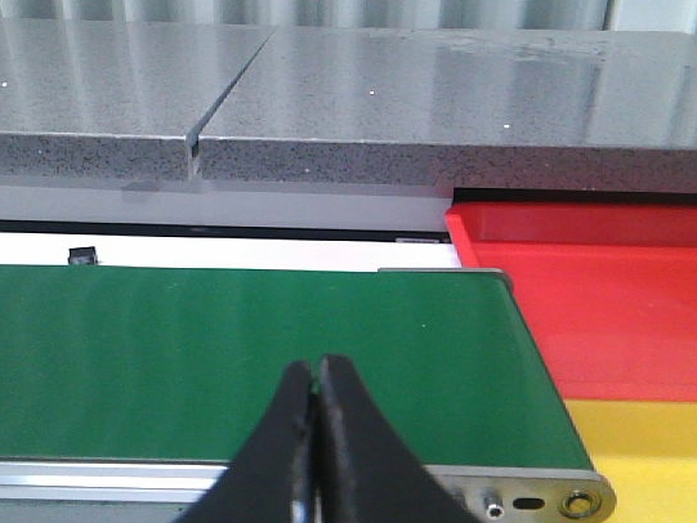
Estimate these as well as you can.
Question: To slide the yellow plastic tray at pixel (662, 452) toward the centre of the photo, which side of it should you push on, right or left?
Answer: Right

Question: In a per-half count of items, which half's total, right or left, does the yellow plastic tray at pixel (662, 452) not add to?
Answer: Left

